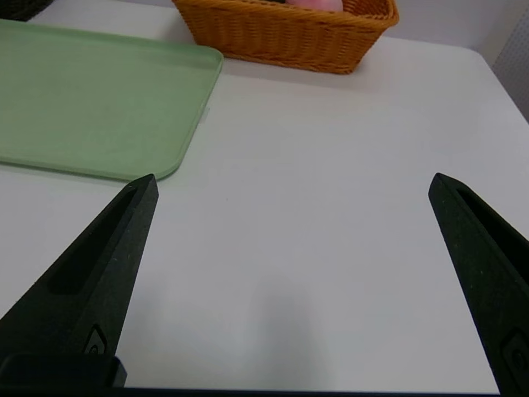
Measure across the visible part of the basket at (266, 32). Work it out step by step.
Real size ≈ 24.1 cm
Opposite edges: (193, 36), (379, 36)
Size in the image = 379 - 193 = 186 px
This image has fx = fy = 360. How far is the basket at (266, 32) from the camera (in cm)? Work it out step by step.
Depth = focal length · real size / size in the image = 360 · 24.1 / 186 = 46.6 cm
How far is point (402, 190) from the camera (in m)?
0.342
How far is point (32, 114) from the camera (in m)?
0.368
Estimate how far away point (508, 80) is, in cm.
135.4
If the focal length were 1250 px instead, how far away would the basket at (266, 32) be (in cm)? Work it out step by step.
Depth = focal length · real size / size in the image = 1250 · 24.1 / 186 = 162.0 cm
